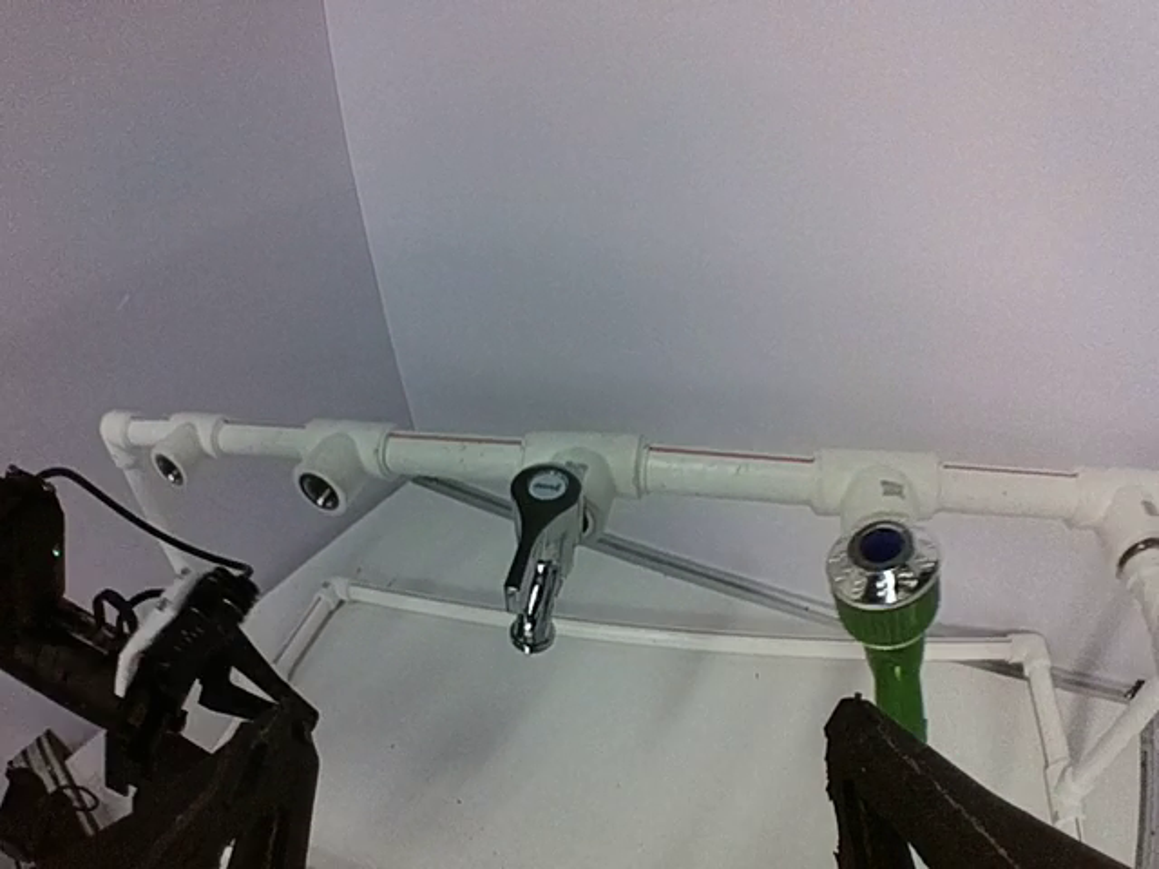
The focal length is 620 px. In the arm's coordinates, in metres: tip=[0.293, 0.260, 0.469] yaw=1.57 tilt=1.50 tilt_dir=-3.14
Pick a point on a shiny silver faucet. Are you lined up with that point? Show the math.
Shiny silver faucet: pixel (545, 489)
Where the gripper would land if it went straight down: below the picture
Gap right in the picture ≈ -0.018 m
Gap up in the picture ≈ 0.173 m
Picture right, in the arm's axes = (cos(yaw), sin(yaw)) = (cos(1.57), sin(1.57)) = (0.001, 1.000)
Picture up, in the arm's axes = (-sin(yaw), cos(yaw)) = (-1.000, 0.001)
Move = gap right * picture right + gap up * picture up = -0.018 * (0.001, 1.000) + 0.173 * (-1.000, 0.001) = (-0.173, -0.018) m
Target = tip + move = (0.293, 0.260) + (-0.173, -0.018) = (0.120, 0.242) m
Distance to move = sqrt((-0.173)^2 + (-0.018)^2) = 0.174 m
Lined up (within 0.02 m)? 0.174 >= 0.02, so no
